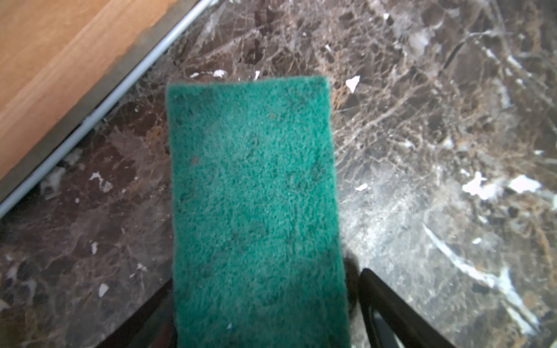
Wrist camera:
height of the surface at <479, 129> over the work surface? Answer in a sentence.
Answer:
Measured up from the work surface, the surface at <479, 129> is at 0.0 centimeters.
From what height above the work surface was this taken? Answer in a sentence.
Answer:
The lens's height over the work surface is 10.1 centimeters.
